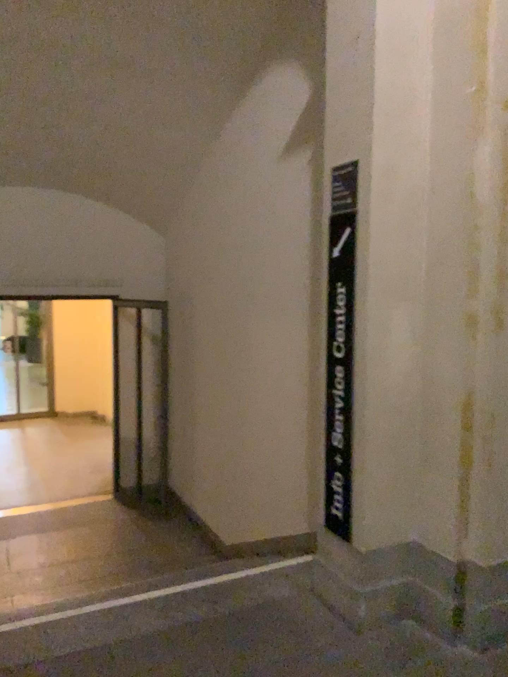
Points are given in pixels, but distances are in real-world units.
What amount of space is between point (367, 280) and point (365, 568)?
131cm

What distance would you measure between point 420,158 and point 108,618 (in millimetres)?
2500

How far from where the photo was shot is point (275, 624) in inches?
102

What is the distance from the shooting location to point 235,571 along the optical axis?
9.87 ft

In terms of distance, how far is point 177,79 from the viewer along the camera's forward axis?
4.35 metres

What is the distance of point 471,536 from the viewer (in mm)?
2426

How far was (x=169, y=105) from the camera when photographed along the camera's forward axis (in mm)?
4625

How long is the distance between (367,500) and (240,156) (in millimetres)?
2870

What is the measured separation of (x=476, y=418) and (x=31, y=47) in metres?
3.88

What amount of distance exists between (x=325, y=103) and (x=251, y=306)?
1.83 m

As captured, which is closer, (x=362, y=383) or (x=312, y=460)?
(x=362, y=383)

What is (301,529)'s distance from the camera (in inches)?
146

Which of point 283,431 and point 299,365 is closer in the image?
point 299,365

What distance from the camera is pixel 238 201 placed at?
14.6 ft

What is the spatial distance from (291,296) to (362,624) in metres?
1.96

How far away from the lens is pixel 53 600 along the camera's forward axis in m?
3.64

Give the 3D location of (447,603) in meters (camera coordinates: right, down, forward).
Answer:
(0.83, 1.16, 2.47)

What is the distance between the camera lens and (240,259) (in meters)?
4.45

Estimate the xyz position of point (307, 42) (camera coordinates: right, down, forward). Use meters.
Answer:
(0.31, -1.76, 3.42)

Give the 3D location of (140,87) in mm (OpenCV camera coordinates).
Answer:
(-898, -1949, 4461)

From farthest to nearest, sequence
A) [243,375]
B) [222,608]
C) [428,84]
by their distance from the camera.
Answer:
[243,375], [222,608], [428,84]

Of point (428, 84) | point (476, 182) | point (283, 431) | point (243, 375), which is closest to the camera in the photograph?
point (476, 182)

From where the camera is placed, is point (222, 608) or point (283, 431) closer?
point (222, 608)
